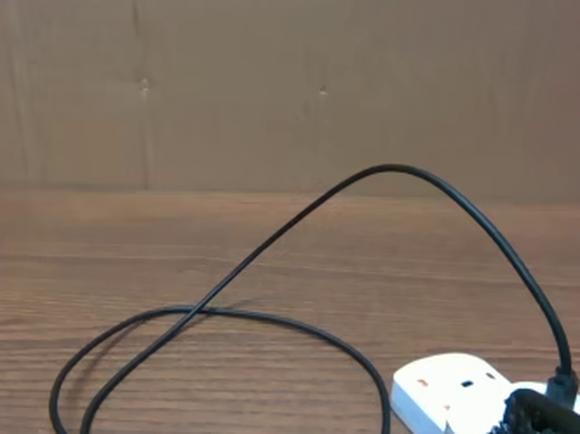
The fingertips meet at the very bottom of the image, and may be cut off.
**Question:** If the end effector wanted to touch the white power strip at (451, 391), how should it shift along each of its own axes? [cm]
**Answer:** right: 12.5 centimetres, down: 15.4 centimetres, forward: 17.5 centimetres

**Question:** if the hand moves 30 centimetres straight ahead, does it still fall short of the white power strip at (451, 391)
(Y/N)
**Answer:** N

